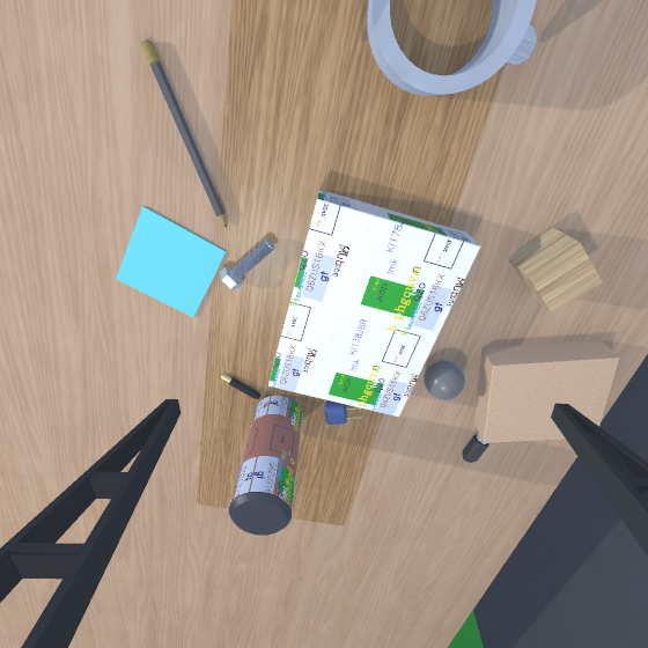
Query: The tile at 169,262 — depth (inches)? Round it.
Result: 15 in
Query: Is the box at 368,303 at less than 30 in from the camera?
Result: yes
Query: i need the depth for the coin at 524,48
Report lengths in inches. Round it.
Result: 11 in
Query: How far off is the can at 269,468 from whoever took this picture (inches)? Round it.
Result: 14 in
Query: By how much does the camera's distance to point 255,308 exceed its distance to the pencil at 183,127 (inches)? Round it.
Result: 3 in
